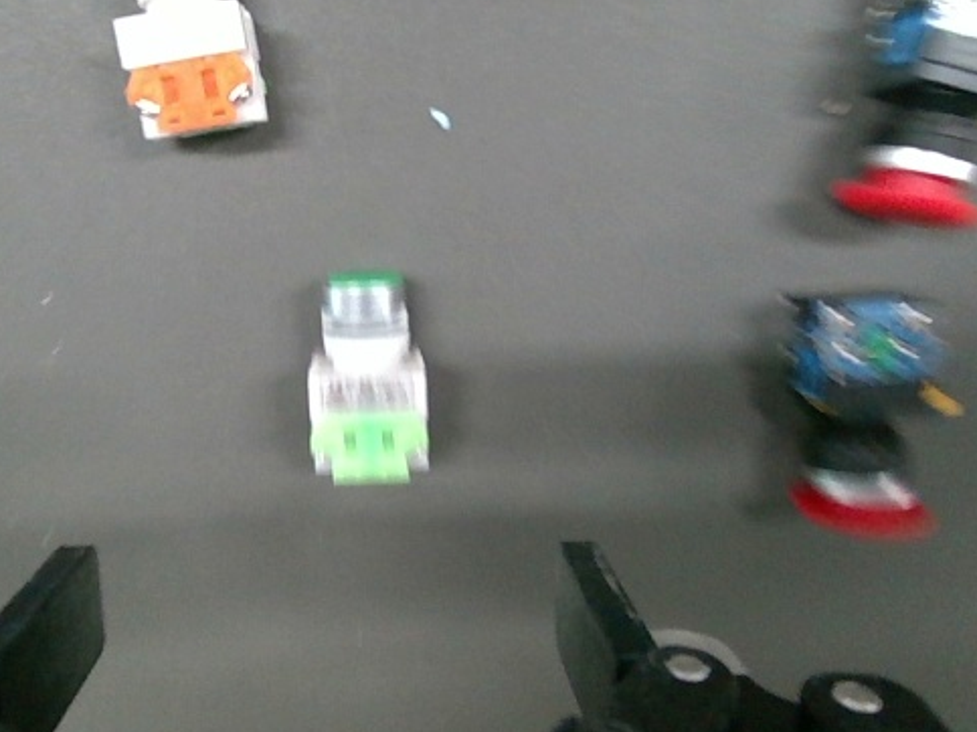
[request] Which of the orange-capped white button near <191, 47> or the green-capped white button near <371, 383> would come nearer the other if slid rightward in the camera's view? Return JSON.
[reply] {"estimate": "the orange-capped white button"}
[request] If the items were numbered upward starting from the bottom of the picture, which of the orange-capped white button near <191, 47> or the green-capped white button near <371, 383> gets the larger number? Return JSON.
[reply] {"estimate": "the orange-capped white button"}
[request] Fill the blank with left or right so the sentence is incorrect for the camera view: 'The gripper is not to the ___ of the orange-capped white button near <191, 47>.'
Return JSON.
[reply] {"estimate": "right"}
